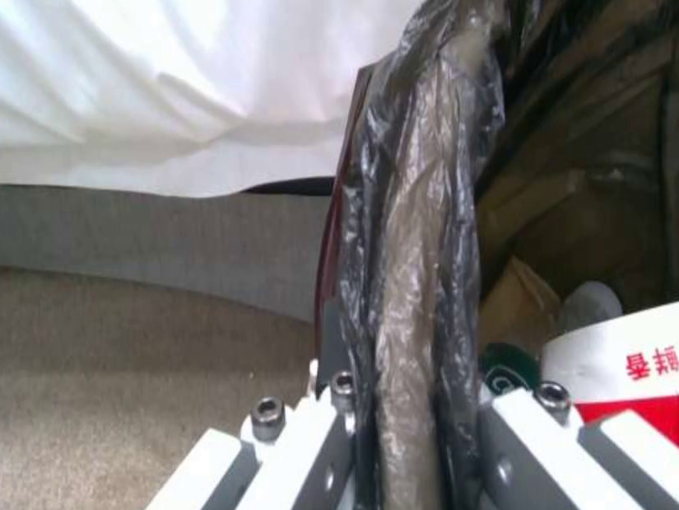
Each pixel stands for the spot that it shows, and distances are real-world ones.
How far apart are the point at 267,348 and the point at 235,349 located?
42 millimetres

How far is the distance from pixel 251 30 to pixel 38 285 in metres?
0.499

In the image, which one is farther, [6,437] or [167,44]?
[6,437]

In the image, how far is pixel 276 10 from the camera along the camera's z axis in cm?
25.2

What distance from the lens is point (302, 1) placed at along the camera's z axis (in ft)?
0.822

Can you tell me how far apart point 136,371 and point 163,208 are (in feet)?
0.518

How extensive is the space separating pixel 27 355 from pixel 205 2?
1.506 ft

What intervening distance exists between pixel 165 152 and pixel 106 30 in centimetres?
8.4

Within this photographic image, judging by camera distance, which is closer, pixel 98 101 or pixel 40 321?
pixel 98 101

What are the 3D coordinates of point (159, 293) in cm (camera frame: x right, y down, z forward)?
(-25.6, 4.1, 57.1)

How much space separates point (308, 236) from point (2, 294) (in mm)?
438

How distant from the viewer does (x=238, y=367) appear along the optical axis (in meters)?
0.515

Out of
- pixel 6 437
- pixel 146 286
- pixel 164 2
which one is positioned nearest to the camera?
pixel 164 2

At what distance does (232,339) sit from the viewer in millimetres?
539

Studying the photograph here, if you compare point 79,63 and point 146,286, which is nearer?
point 79,63

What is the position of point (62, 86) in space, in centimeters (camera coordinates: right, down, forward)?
(-18.9, -8.6, 27.8)

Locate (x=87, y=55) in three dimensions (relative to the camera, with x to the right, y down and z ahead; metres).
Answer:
(-0.163, -0.097, 0.264)

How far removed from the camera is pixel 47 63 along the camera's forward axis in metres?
0.267

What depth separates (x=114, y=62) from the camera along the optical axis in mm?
266

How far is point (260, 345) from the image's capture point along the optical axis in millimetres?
534

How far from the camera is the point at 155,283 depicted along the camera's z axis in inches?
22.64

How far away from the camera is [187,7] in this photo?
0.248m

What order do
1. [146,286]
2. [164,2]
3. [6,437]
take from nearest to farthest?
[164,2], [6,437], [146,286]
